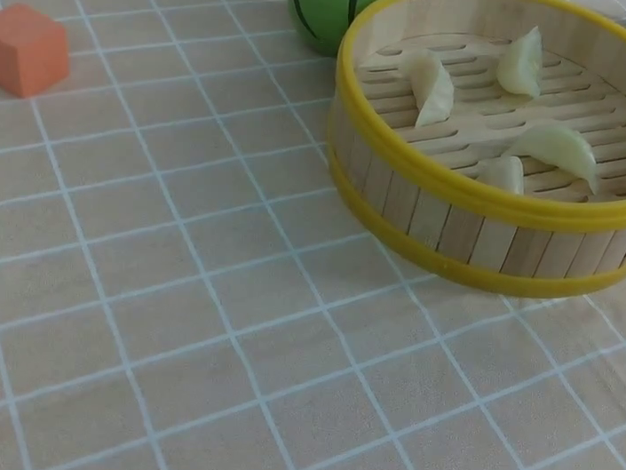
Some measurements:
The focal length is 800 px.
How far is the spot at (226, 11) located from the spot at (412, 287)? In inches, please.
about 10.6 inches
I'd like the distance from the camera to the spot at (352, 180). In inches, please.
about 17.7 inches
Check if the spot at (56, 384) is closer to camera than the spot at (226, 11).
yep
So how far away from us is the spot at (326, 308) in this picture? In inches, please.
about 16.2 inches
Which one is farther, camera-wise: the spot at (471, 288) or the spot at (336, 410)?
the spot at (471, 288)
What's the distance between the spot at (326, 308) and the spot at (336, 410)? In inches, please.
about 2.3 inches
